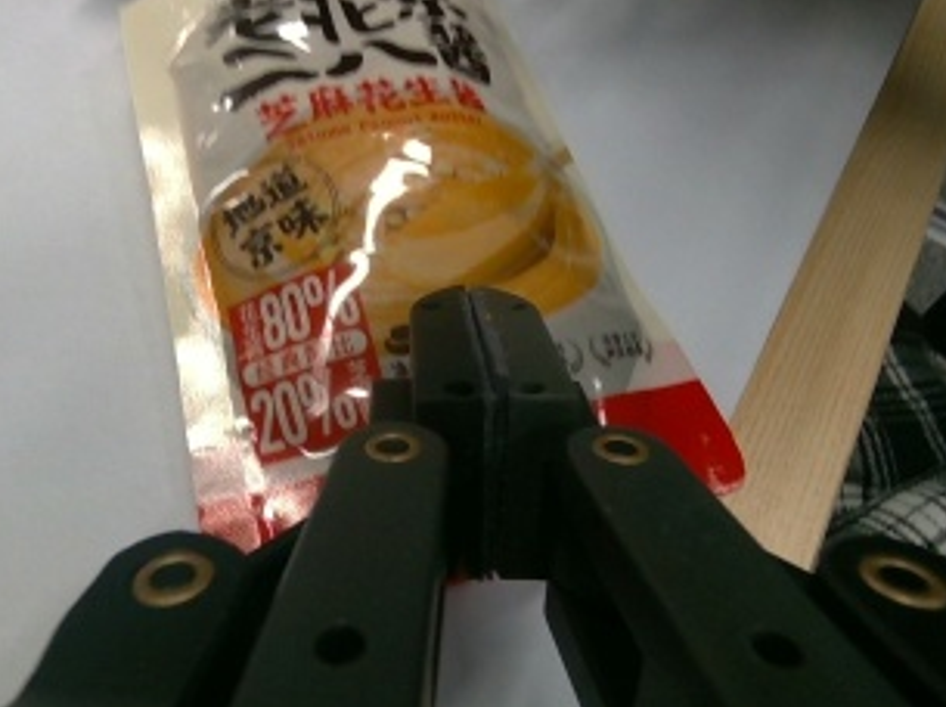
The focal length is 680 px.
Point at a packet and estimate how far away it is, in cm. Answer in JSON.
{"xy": [364, 181], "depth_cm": 12.5}
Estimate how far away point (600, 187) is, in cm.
15.9
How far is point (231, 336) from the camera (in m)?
0.12
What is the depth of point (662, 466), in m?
0.07
